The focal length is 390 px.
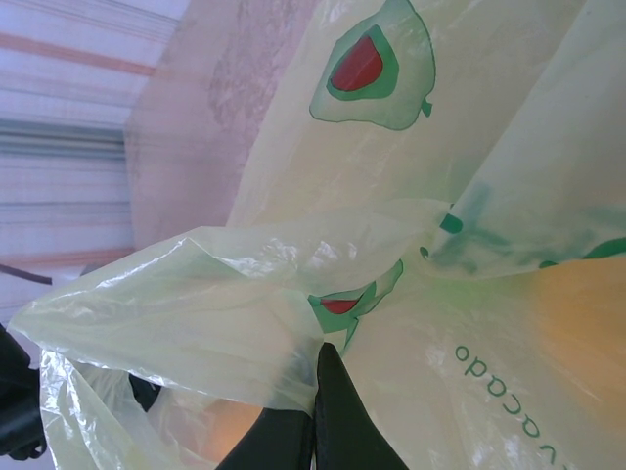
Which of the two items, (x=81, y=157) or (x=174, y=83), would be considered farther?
(x=81, y=157)

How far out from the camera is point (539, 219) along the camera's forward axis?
0.476ft

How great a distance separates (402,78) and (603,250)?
0.14 meters

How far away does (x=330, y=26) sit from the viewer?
0.28 meters

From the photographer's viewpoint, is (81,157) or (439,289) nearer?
(439,289)

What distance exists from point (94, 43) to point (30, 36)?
0.247 feet

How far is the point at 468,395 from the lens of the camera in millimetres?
188

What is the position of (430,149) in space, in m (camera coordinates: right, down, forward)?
(0.067, -0.046, 0.214)

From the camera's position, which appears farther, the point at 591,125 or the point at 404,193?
the point at 404,193

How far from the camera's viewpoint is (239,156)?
0.41m

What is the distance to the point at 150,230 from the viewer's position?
2.297 ft

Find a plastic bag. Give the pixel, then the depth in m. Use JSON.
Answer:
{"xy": [441, 147], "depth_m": 0.209}

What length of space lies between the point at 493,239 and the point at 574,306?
4.9cm

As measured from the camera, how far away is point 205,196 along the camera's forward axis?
1.600ft

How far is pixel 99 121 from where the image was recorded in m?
0.79

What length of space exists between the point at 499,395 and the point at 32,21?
2.123ft

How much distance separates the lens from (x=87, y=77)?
63.0 centimetres

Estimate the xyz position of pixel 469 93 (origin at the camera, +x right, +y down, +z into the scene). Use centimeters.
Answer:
(8.1, -7.1, 19.5)
